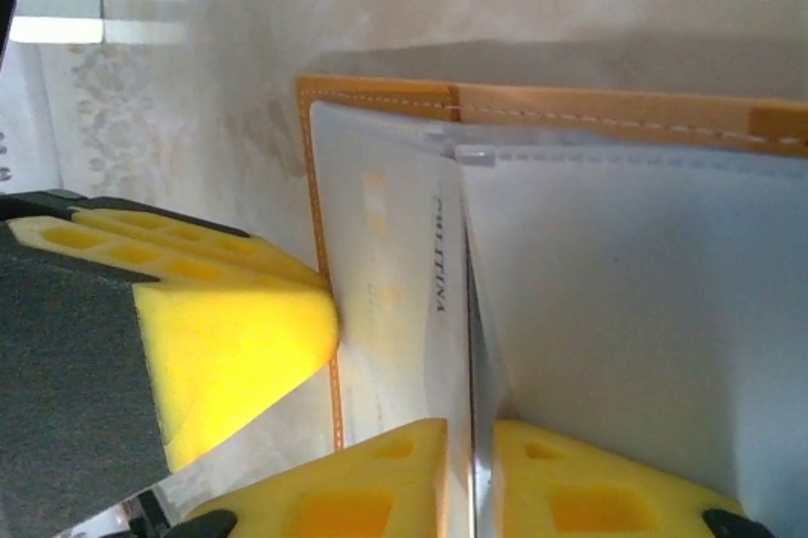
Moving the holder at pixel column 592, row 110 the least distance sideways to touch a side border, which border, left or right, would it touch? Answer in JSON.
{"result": "right"}
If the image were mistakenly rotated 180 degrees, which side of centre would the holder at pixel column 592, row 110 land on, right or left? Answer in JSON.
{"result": "left"}
